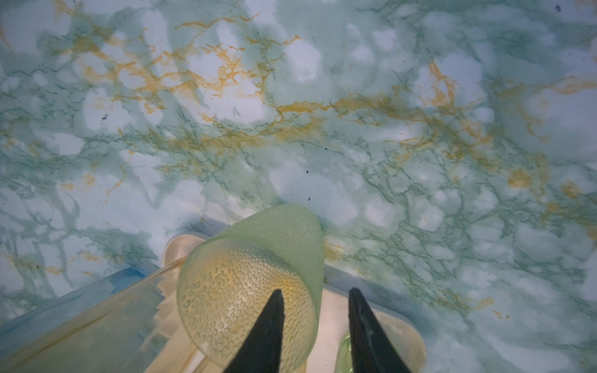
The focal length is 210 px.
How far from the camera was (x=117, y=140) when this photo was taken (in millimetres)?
217

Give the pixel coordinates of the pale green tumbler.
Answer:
(249, 291)

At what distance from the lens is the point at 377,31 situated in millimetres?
163

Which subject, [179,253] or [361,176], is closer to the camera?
[361,176]

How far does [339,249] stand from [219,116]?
0.162 meters

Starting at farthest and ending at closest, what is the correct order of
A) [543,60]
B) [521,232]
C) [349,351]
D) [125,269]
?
1. [125,269]
2. [349,351]
3. [521,232]
4. [543,60]

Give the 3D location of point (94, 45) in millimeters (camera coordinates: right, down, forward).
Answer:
(-211, -124, 204)

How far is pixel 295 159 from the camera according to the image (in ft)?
0.624

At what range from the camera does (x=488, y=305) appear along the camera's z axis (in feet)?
0.600

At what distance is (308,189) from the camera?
193 millimetres

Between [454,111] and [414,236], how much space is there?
0.101m

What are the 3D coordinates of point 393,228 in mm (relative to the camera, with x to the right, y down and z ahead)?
(74, 39, 186)

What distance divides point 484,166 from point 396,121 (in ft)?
0.251

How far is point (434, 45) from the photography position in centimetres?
15.9

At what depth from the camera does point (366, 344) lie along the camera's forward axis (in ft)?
0.216

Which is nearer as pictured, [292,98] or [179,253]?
[292,98]

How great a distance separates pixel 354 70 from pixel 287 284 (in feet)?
0.510

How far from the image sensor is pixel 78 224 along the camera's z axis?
24.4 centimetres
